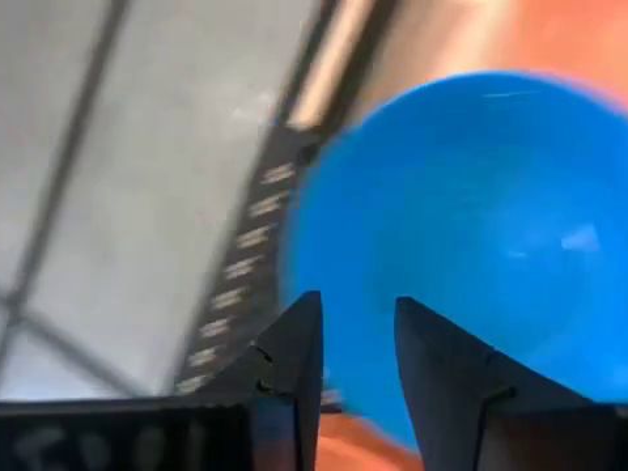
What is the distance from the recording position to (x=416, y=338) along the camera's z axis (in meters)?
0.08

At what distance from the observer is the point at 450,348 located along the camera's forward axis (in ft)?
0.25

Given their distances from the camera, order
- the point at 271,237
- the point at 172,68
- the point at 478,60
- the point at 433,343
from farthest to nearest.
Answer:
the point at 172,68, the point at 478,60, the point at 271,237, the point at 433,343

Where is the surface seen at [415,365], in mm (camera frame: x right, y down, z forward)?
(21, 26, 85)

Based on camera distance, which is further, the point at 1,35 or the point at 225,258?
the point at 1,35

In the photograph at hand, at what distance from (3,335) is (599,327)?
1.85 m

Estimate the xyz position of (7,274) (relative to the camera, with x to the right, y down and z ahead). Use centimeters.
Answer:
(-108.2, 13.7, 150.5)

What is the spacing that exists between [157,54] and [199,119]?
245 millimetres

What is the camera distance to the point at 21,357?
1.50 m

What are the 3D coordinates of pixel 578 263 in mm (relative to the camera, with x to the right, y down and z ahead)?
(92, 10, 143)

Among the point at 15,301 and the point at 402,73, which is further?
the point at 15,301

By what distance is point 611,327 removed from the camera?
137mm

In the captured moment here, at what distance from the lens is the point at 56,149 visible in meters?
1.41

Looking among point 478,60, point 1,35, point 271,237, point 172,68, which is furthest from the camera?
point 1,35

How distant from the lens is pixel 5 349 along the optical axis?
1.52 metres

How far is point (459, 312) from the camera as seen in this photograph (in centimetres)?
15.2

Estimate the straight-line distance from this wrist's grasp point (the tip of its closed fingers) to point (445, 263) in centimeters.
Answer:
5.5

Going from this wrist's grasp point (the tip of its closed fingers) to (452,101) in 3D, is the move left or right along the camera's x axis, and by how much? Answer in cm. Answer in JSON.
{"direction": "right", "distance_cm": 2.8}

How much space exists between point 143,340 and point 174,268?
26.3 cm

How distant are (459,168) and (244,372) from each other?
10.3 centimetres

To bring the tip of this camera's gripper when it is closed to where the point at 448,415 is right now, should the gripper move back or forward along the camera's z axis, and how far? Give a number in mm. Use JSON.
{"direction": "back", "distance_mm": 38}

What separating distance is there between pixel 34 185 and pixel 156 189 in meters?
0.49

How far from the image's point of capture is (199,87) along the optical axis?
4.102ft

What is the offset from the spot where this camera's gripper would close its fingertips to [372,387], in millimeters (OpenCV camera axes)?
(6, 29, 27)

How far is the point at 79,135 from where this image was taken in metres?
1.37

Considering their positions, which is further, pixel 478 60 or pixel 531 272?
pixel 478 60

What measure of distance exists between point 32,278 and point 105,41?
0.83 meters
